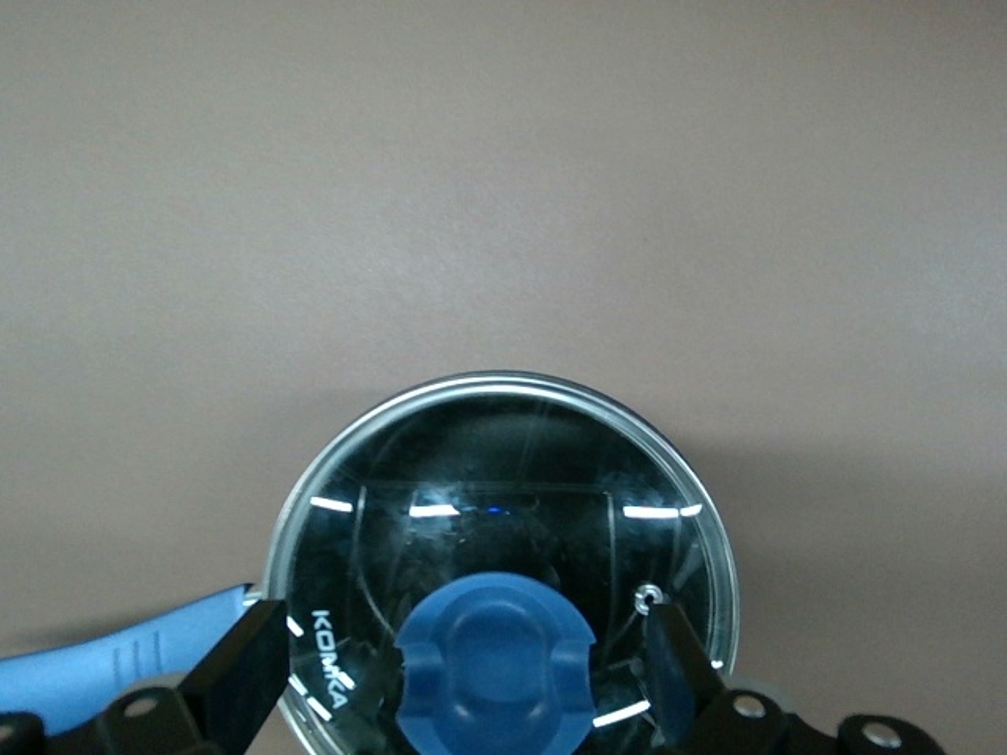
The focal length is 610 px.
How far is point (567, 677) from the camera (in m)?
0.174
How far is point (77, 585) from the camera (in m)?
0.305
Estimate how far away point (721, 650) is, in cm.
21.9
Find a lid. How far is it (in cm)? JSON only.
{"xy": [512, 472], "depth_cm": 22.1}
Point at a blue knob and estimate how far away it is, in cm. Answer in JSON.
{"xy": [494, 645], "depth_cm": 17.5}
